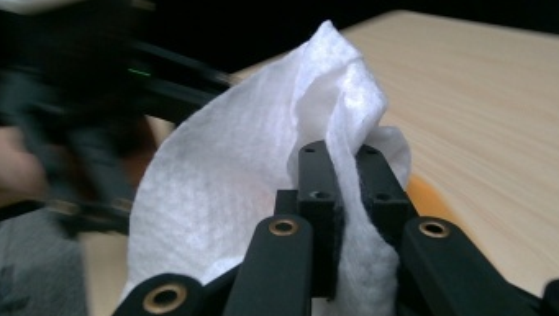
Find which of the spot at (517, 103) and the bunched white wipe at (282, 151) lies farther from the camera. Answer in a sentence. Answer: Between the spot at (517, 103) and the bunched white wipe at (282, 151), the greater distance from the camera belongs to the spot at (517, 103).
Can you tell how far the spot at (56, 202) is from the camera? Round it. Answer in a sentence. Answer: The camera sees the spot at (56, 202) at a depth of 13 centimetres.
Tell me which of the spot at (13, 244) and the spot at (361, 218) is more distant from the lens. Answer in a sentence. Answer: In this photo, of the spot at (13, 244) and the spot at (361, 218), the more distant one is the spot at (13, 244).
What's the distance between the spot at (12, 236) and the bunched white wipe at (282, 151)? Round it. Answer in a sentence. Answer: The actual distance between the spot at (12, 236) and the bunched white wipe at (282, 151) is close to 173 centimetres.
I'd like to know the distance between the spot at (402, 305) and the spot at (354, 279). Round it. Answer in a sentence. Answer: The real-world distance between the spot at (402, 305) and the spot at (354, 279) is approximately 1 centimetre.
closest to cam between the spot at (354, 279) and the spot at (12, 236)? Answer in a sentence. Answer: In the comparison between the spot at (354, 279) and the spot at (12, 236), the closer to the camera is the spot at (354, 279).
